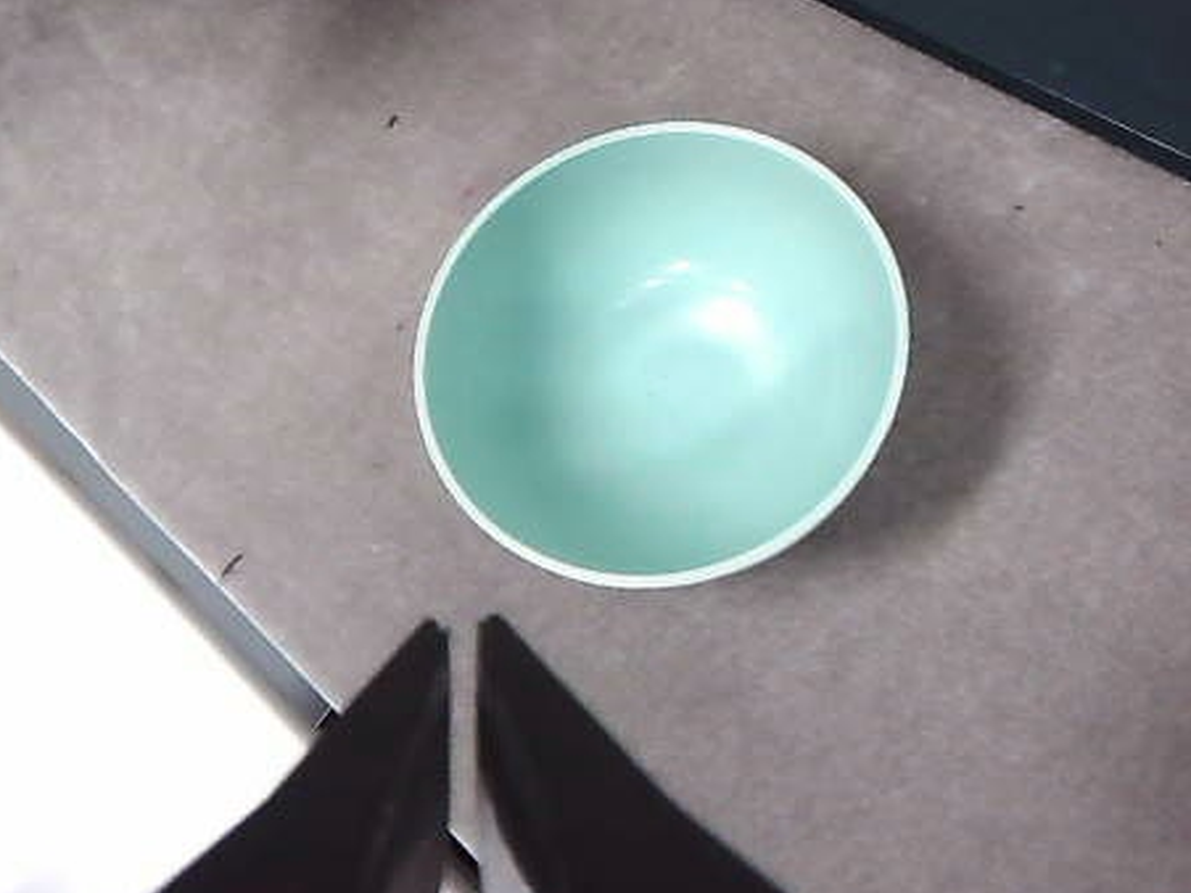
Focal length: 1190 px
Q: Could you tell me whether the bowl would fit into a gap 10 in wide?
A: Yes.
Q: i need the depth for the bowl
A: 13.5 in.
